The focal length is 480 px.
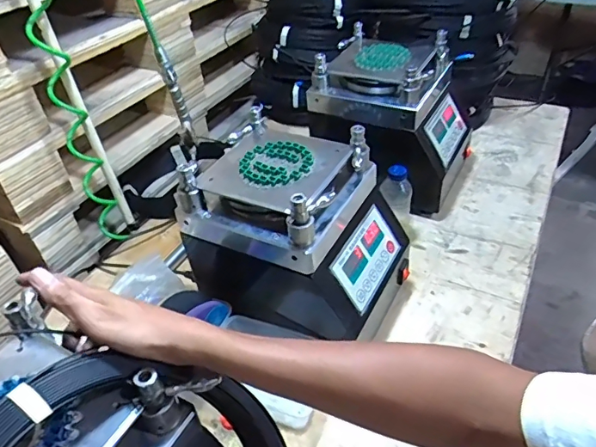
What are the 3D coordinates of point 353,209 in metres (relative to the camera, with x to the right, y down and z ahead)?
(0.089, -0.023, 0.766)

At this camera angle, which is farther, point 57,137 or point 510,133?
point 510,133

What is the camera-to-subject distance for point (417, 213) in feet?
3.21

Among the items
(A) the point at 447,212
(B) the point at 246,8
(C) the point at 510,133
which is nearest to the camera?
(A) the point at 447,212

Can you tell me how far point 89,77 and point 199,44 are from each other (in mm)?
280

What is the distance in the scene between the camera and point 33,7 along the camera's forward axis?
765mm

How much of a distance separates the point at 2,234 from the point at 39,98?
0.29m

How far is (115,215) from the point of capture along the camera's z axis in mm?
1083

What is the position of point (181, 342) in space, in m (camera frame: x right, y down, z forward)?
(-0.094, 0.097, 0.391)

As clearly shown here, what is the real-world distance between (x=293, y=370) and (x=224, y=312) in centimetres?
36.6

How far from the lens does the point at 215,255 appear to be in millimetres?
717

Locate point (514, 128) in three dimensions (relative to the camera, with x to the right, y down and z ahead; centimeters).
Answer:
(55.9, -24.5, 123.8)

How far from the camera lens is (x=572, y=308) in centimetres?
172.6

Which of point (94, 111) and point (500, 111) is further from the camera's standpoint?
point (500, 111)

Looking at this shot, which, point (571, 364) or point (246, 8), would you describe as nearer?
point (246, 8)

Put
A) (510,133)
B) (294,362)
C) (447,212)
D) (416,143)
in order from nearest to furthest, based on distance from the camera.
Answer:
(294,362) < (416,143) < (447,212) < (510,133)

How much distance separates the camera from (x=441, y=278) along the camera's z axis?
2.802ft

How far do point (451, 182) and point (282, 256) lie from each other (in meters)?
0.60

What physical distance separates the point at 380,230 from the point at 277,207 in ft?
0.68

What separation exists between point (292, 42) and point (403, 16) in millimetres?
282

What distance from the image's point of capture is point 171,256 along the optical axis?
3.301ft

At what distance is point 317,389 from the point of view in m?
0.38

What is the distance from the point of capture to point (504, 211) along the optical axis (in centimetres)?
98.6
